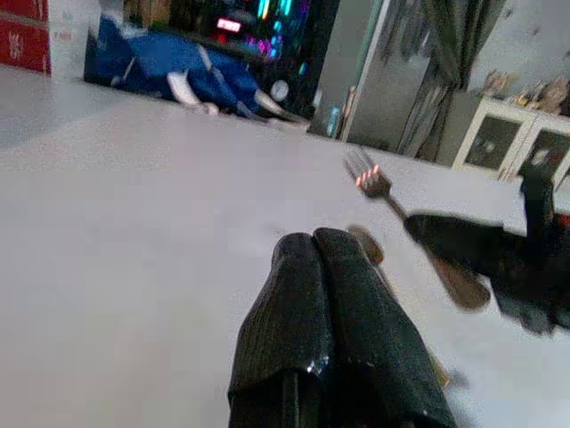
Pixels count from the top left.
camera proximity the spot at pixel (x=395, y=320) vs the spot at pixel (x=540, y=309) = the spot at pixel (x=395, y=320)
camera-to-spot at pixel (x=443, y=240) distance = 241 mm
the spot at pixel (x=101, y=72) depth value = 740 mm
